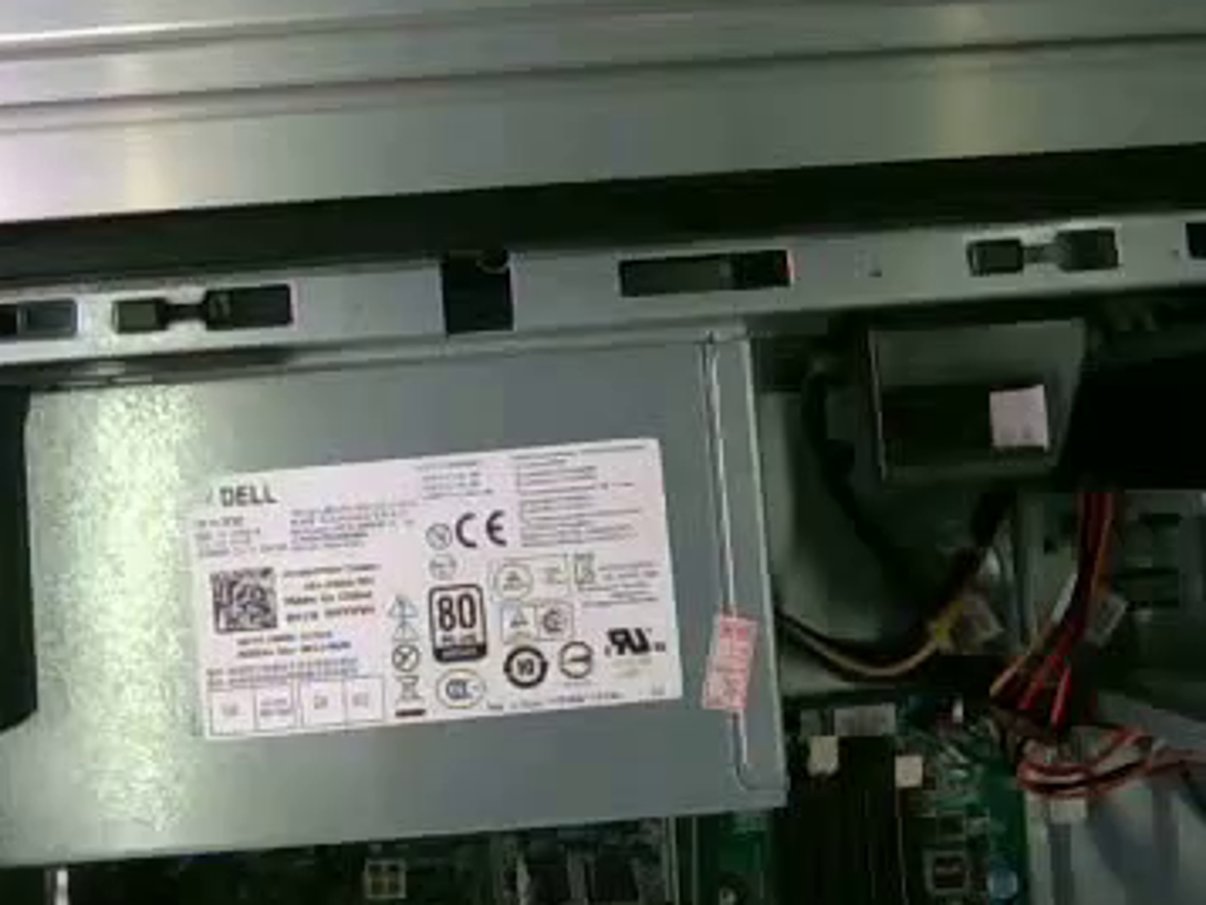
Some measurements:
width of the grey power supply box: 3.0 inches
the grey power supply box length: 4.6 inches
